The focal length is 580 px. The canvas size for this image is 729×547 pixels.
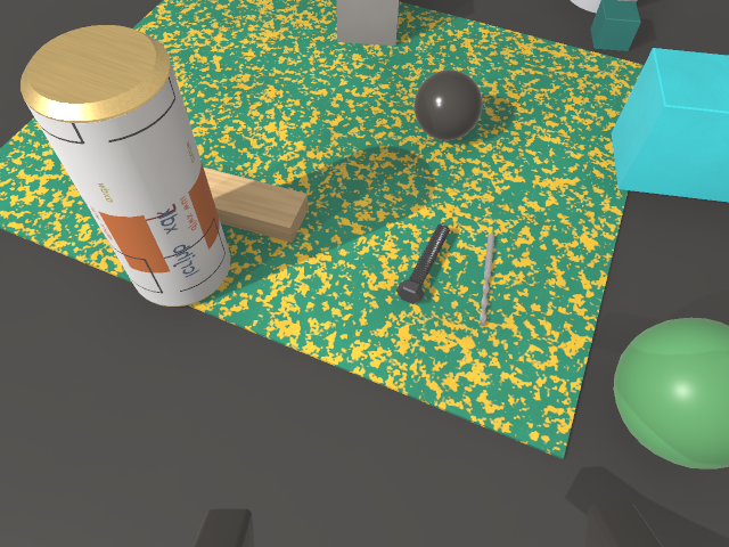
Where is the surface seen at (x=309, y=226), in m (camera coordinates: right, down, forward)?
(-0.032, -0.028, 0.340)

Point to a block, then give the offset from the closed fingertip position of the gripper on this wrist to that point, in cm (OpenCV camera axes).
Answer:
(257,205), offset (-7.2, -9.4, 20.6)

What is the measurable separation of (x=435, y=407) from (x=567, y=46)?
0.307 m

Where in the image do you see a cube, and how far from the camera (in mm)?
[615,25], 422 mm

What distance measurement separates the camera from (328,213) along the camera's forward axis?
1.132ft

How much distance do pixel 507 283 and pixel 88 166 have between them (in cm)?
21.3

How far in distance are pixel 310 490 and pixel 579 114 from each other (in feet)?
0.982

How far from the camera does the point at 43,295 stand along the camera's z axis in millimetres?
314

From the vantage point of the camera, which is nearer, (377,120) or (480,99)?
(480,99)

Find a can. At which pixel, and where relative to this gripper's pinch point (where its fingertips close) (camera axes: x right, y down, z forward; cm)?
[131, 156], offset (-9.9, -9.9, 9.3)

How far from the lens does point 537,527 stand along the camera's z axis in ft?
0.829

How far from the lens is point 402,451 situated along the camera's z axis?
27.0 centimetres

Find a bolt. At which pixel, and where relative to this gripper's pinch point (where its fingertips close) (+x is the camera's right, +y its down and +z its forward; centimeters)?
(423,267), offset (2.0, -5.9, 18.9)

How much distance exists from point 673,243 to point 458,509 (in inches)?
7.97

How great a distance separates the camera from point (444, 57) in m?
0.428

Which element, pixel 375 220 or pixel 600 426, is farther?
pixel 375 220

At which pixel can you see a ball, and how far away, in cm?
(678, 391), 22.9 cm

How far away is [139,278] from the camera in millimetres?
285

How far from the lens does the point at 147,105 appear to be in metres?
0.207

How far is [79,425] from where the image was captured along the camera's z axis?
0.275 metres

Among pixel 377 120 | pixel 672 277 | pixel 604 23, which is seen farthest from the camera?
pixel 604 23

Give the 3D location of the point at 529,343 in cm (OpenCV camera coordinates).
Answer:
(8.5, 3.6, 29.9)
